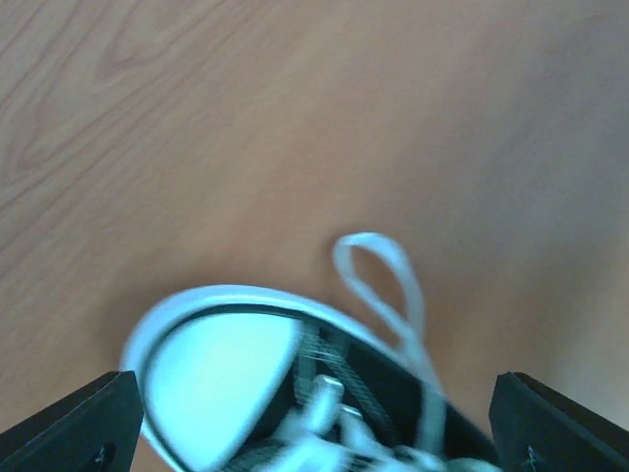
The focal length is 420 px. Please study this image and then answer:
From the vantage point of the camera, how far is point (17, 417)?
0.173 m

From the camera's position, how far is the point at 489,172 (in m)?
0.256

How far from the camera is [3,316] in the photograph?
0.178 meters

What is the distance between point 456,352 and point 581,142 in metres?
0.168

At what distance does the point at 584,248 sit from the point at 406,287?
12.8 cm

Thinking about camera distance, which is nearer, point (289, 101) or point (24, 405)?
point (24, 405)

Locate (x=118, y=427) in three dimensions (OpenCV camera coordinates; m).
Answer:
(-0.040, 0.039, 0.084)

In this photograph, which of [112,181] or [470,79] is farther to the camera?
[470,79]

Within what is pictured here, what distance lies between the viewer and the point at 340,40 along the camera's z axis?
245mm

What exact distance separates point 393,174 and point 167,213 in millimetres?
123

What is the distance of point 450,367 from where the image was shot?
227 mm

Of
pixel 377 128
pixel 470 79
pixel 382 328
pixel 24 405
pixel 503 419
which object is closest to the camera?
pixel 503 419

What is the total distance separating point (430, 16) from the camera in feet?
0.871

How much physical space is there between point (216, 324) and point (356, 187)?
0.346ft

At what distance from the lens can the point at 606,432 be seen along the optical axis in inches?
2.51

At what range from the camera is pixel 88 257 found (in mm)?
191

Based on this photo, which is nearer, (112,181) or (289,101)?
(112,181)

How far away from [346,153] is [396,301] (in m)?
0.086

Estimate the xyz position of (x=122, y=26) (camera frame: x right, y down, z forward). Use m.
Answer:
(-0.098, -0.107, 0.214)

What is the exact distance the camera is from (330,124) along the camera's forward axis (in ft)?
0.768

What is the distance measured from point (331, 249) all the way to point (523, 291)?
12.1 centimetres

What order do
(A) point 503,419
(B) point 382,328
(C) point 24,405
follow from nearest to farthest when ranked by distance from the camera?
1. (A) point 503,419
2. (C) point 24,405
3. (B) point 382,328

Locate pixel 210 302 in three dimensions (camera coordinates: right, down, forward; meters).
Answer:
(-0.044, 0.029, 0.179)
